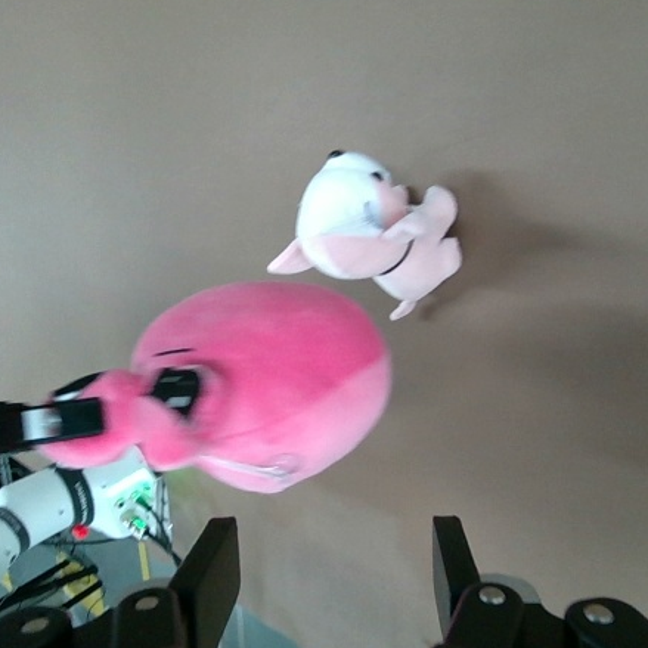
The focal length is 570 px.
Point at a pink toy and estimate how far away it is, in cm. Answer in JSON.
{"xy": [257, 383], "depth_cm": 31.2}
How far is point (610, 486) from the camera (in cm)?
58.5
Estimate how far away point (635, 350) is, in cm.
53.7
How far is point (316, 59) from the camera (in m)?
0.655
